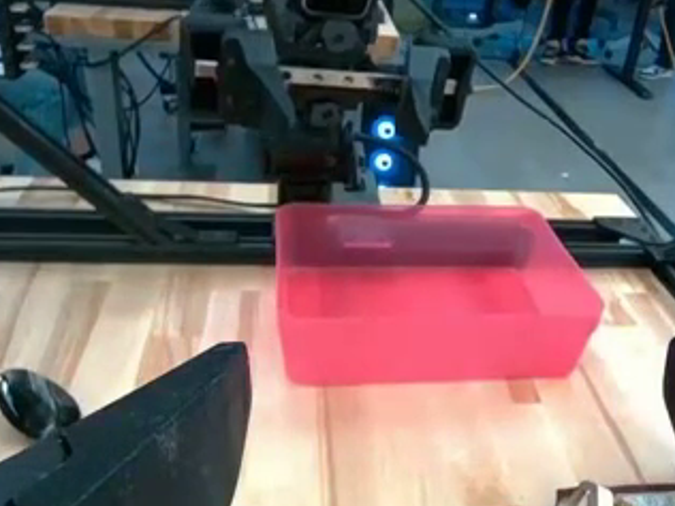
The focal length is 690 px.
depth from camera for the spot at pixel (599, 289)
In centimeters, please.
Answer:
About 66.9 cm
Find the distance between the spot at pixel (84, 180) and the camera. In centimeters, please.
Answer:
About 62.8 cm
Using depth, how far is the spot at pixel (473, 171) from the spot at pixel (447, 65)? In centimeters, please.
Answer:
About 270.1 cm
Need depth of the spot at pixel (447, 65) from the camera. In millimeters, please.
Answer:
About 438 mm
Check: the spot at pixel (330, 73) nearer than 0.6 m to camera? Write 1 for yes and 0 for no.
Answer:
1
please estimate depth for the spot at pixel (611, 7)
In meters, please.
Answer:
About 4.639 m
